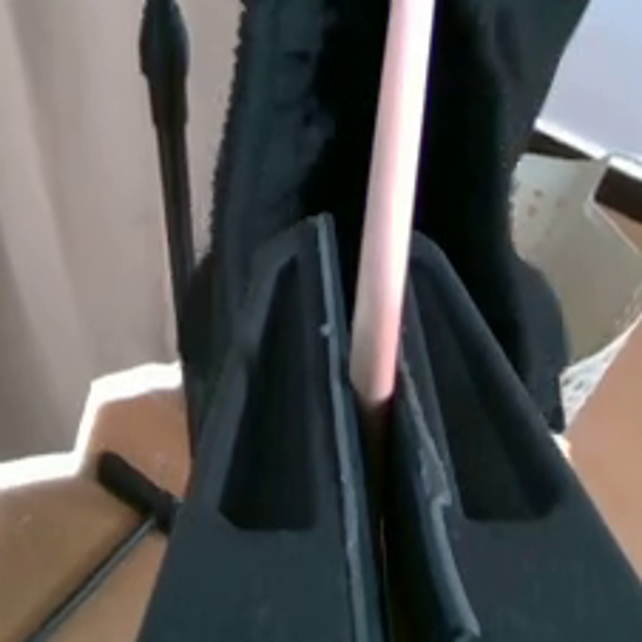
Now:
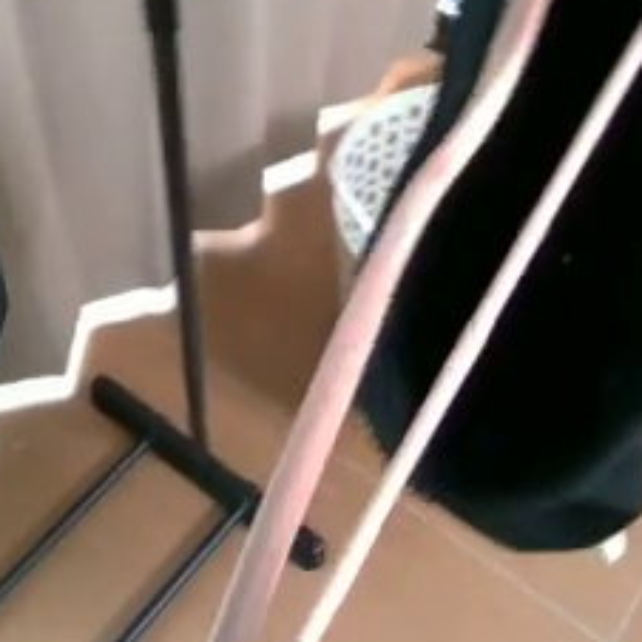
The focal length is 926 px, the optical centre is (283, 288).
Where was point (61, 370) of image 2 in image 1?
[68, 447]
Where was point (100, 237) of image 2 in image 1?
[111, 312]
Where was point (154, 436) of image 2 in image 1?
[160, 512]
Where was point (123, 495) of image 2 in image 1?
[129, 575]
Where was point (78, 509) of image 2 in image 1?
[83, 589]
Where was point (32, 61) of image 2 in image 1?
[45, 148]
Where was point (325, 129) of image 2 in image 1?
hidden
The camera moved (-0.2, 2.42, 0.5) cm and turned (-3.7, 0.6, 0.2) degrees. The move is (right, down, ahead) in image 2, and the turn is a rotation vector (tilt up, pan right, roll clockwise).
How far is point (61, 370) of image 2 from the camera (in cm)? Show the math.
In image 1: (68, 447)
Lens distortion: small
With the camera's turn undone = (68, 447) rotated by (3.7, -0.6, -0.2) degrees = (60, 387)
Parallax in y = 387 - 370 = 17 px
Pixels from centre = 387 - 288 = 99 px
Depth = (focal length · move down - pixels from centre · move ahead) / parallax = (926 · 2.42 - 99 · 0.5) / 17 = (2240.92 - 49.5) / 17 = 2191.42 / 17 = 128.9 cm
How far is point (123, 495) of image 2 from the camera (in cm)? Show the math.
In image 1: (129, 575)
Lens distortion: small
With the camera's turn undone = (129, 575) rotated by (3.7, -0.6, -0.2) degrees = (123, 512)
Parallax in y = 512 - 495 = 17 px
Pixels from centre = 512 - 288 = 224 px
Depth = (focal length · move down - pixels from centre · move ahead) / parallax = (926 · 2.42 - 224 · 0.5) / 17 = (2240.92 - 112) / 17 = 2128.92 / 17 = 125.2 cm
